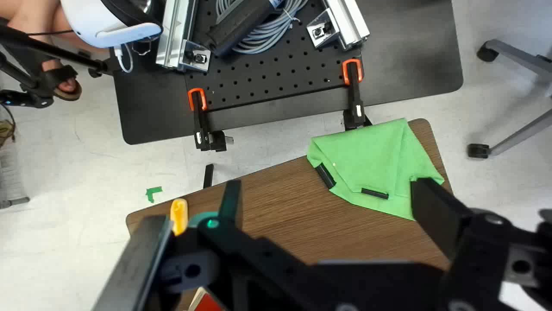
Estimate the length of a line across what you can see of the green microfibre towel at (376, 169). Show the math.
Actual span ~ 19.4 cm
Opposite edges: (351, 130), (408, 218)
Span in pixels = sqrt((408 - 351)**2 + (218 - 130)**2) = 105 px
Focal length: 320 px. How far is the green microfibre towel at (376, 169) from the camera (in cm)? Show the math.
Depth = focal length * actual span / span in pixels = 320 * 19.4 / 105 = 59.1 cm
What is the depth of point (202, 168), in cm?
140.4
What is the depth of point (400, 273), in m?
0.091
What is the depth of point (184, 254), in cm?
10.9
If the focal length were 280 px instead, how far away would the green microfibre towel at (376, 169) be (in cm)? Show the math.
Depth = focal length * actual span / span in pixels = 280 * 19.4 / 105 = 51.7 cm
